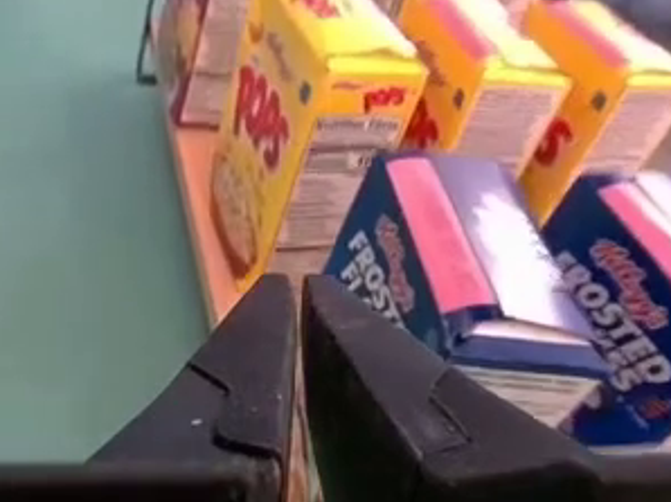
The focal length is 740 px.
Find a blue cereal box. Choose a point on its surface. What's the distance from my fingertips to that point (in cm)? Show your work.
Where the fingertips would meet: pixel (313, 314), depth ≈ 10.9 cm
Blue cereal box: pixel (442, 260), depth ≈ 17.2 cm
Ahead = object depth − fingertip depth = 17.2 − 10.9 = 6.3 cm
Right of the fingertips ≈ 3.7 cm
Down from the fingertips ≈ -0.2 cm
Straight-line distance = √(ahead² + right² + down²) = √(6.3² + 3.7² + (-0.2)²) = 7.3 cm
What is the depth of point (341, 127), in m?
0.258
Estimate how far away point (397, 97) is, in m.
0.257
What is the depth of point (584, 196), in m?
0.222
